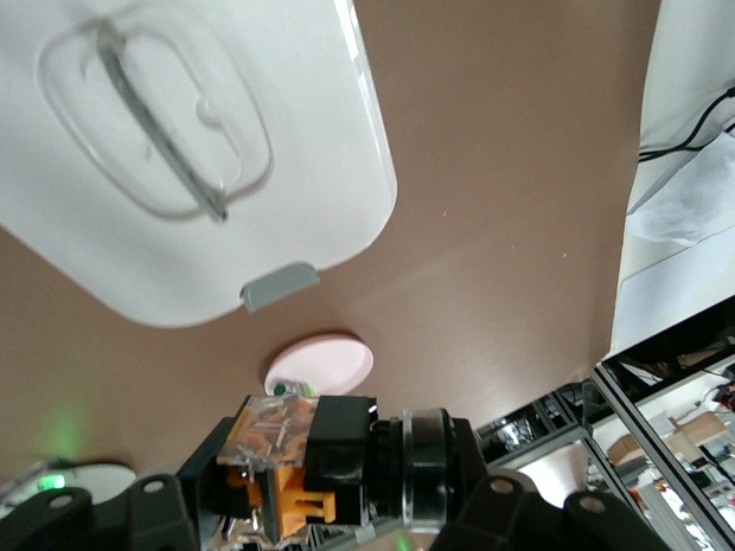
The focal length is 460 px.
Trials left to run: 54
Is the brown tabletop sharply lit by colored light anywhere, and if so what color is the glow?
Yes, a soft green glow
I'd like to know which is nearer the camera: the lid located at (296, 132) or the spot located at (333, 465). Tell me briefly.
The spot located at (333, 465) sits closer.
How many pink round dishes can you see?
There is one pink round dish.
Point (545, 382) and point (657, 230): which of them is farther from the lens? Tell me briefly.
That's point (545, 382).
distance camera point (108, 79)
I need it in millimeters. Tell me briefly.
Somewhere near 234 mm.
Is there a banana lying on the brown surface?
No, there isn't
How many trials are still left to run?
There are 54 trials left to run.
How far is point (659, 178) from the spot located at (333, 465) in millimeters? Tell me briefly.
Around 779 mm, point to point.
